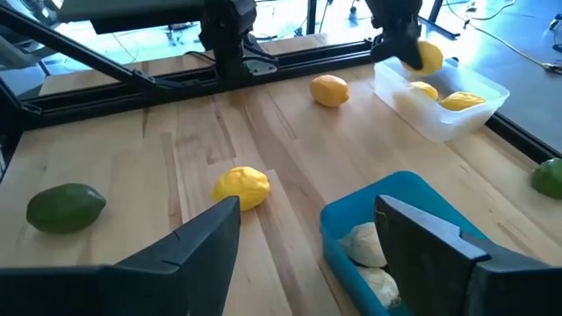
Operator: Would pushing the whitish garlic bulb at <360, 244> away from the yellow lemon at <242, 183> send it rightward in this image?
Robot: yes
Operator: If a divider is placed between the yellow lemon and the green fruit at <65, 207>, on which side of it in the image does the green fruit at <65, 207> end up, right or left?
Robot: left
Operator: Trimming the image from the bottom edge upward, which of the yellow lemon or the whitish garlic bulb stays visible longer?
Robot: the yellow lemon
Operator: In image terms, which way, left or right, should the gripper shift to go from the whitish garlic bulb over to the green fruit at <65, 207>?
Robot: left
